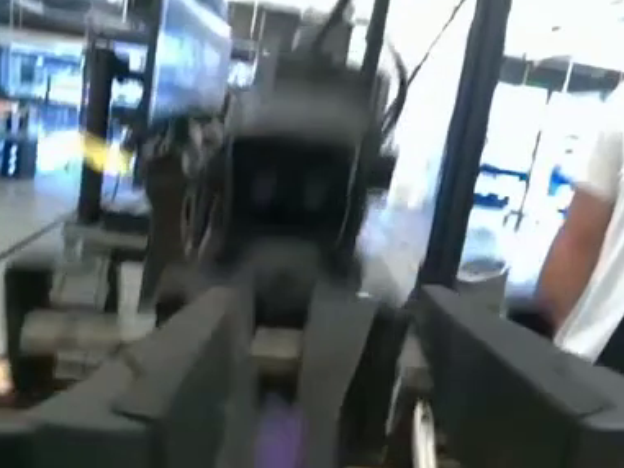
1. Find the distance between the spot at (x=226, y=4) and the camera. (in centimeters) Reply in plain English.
The z-distance from the camera to the spot at (x=226, y=4) is 440.1 cm.
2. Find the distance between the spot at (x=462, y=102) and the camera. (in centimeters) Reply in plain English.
The z-distance from the camera to the spot at (x=462, y=102) is 63.3 cm.
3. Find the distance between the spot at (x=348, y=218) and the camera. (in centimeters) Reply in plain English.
The z-distance from the camera to the spot at (x=348, y=218) is 19.9 cm.
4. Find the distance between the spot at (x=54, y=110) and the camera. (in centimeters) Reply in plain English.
The z-distance from the camera to the spot at (x=54, y=110) is 501.4 cm.
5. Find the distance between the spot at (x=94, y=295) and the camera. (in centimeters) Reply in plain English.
The z-distance from the camera to the spot at (x=94, y=295) is 18.8 cm.
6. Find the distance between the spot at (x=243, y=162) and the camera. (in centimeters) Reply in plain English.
The z-distance from the camera to the spot at (x=243, y=162) is 18.7 cm.
